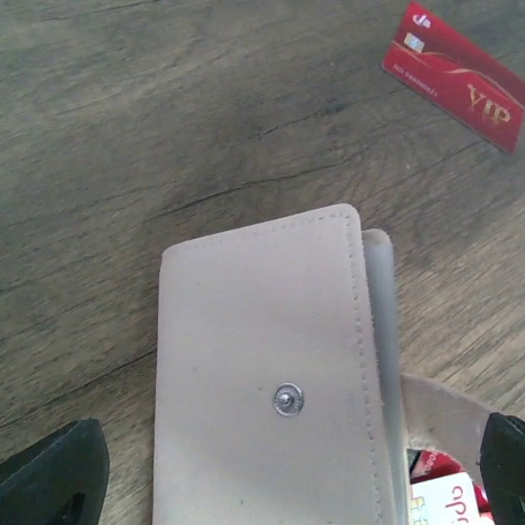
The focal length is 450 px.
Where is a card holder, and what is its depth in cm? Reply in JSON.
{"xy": [280, 439], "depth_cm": 12.1}
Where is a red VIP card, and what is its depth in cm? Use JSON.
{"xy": [429, 57], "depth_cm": 23.8}
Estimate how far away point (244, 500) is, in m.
0.122
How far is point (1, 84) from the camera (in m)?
0.160
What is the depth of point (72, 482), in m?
0.080
